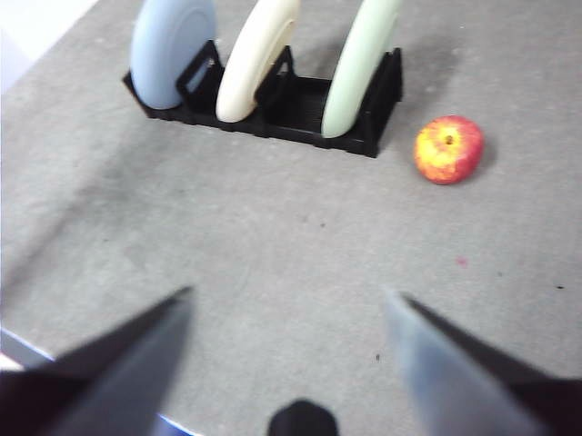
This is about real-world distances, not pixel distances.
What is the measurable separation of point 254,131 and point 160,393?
52.6 centimetres

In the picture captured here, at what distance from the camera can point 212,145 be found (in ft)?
2.021

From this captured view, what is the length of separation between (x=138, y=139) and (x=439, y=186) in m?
0.470

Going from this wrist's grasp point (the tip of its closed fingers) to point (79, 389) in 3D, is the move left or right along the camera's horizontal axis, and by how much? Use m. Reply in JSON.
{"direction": "left", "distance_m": 0.036}

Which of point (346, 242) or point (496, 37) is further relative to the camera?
point (496, 37)

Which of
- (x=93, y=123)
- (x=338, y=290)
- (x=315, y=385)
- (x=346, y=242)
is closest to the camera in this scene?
(x=315, y=385)

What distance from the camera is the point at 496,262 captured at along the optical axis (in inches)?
16.43

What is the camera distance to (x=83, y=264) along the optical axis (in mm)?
547

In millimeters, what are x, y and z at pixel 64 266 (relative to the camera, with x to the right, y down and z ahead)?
(-315, 67, 554)

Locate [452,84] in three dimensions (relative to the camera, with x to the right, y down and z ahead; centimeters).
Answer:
(21.1, -18.1, 56.4)

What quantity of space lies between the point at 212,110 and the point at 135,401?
59.0cm

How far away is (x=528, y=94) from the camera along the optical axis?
52.3 cm

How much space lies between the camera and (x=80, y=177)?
647mm

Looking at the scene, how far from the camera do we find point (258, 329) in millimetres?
439

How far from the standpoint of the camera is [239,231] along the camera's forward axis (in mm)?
515

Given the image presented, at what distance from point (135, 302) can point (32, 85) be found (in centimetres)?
61.7

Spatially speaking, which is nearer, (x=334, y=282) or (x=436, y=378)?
(x=436, y=378)

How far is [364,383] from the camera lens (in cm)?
38.7

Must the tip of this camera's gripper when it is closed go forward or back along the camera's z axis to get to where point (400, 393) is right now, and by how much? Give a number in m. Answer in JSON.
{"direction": "forward", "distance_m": 0.241}

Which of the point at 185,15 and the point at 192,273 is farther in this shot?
the point at 185,15

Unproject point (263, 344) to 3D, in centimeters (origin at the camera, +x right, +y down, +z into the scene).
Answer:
(-3.7, 13.4, 43.0)

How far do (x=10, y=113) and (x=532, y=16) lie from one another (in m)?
0.930

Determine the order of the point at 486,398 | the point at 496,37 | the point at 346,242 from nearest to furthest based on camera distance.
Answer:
the point at 486,398 → the point at 346,242 → the point at 496,37

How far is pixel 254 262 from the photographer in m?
0.486

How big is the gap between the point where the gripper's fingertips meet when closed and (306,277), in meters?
0.328

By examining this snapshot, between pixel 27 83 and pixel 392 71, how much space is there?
2.512 feet

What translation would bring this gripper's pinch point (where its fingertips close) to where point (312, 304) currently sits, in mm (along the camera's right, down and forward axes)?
(15, 69, 306)
